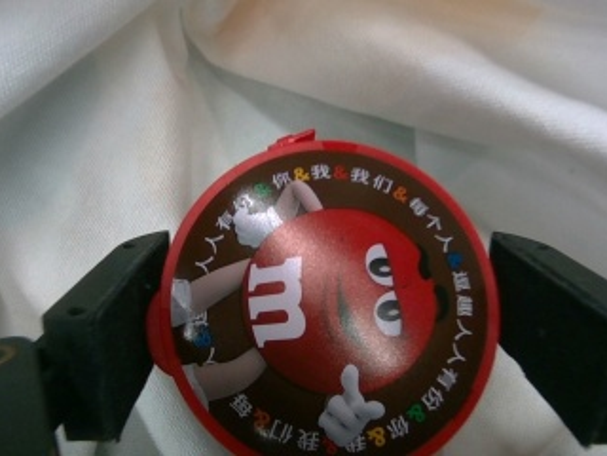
From this vantage point, how far off is the round red candy tin at (327, 306)? Measure in centimeters. Round it. -> 7 centimeters
From this vantage point, how far off is point (429, 101)? Measure in centimeters. Round it. -> 11 centimeters
From this vantage point, how far off is point (19, 297)? Measure in centimeters. Round it. -> 12 centimeters
From this vantage point, how far off is point (410, 403)? Measure in centimeters. Round it. -> 7 centimeters
From this vantage point, how far off is point (255, 314)? Measure in centimeters. Round it. -> 7 centimeters
